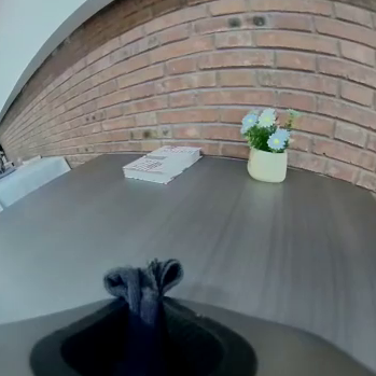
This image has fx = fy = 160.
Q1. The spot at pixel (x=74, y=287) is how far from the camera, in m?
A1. Approximately 0.169 meters.

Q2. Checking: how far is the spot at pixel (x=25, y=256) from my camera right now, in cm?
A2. Approximately 20.3 centimeters.

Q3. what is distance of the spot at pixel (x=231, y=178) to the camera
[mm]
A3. Approximately 468 millimeters.

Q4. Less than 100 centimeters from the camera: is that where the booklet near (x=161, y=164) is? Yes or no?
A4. Yes.

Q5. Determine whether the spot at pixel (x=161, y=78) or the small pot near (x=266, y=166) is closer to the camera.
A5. The small pot near (x=266, y=166).

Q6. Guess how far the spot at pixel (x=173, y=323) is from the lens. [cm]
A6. Approximately 6.9 centimeters.

